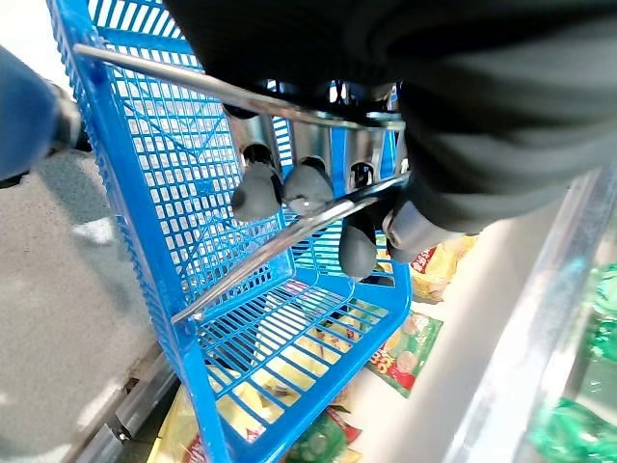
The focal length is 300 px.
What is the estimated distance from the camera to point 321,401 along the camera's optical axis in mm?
256

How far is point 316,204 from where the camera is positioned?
0.119m

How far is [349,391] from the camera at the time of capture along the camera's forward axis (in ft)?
1.941

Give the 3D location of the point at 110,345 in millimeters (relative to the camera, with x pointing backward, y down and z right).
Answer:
(-641, 205, -433)

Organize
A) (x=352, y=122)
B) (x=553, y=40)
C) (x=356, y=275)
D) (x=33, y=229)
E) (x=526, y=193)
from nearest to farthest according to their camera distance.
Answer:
(x=553, y=40)
(x=526, y=193)
(x=352, y=122)
(x=356, y=275)
(x=33, y=229)

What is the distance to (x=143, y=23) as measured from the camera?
27.1 centimetres

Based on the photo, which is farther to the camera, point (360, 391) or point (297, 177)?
point (360, 391)

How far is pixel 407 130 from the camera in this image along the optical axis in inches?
2.68

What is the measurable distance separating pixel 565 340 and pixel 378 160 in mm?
231

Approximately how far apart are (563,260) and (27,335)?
80.3 centimetres

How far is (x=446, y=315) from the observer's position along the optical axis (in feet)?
1.960

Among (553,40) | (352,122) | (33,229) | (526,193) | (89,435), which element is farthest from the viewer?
(89,435)

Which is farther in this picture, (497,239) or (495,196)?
(497,239)

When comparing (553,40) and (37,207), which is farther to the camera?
(37,207)

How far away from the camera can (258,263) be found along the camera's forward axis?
0.124 metres

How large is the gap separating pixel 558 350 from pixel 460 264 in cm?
43.1

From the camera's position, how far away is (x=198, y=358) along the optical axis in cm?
19.1

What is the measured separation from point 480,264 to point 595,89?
66.4 cm

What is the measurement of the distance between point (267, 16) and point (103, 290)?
71.8cm

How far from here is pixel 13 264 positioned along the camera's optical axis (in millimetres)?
523

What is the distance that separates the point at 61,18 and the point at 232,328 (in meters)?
0.311

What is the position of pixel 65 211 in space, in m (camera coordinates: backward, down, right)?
(-0.566, -0.069, -0.468)

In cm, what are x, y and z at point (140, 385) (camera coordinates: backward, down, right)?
(-56.5, 25.5, -32.6)
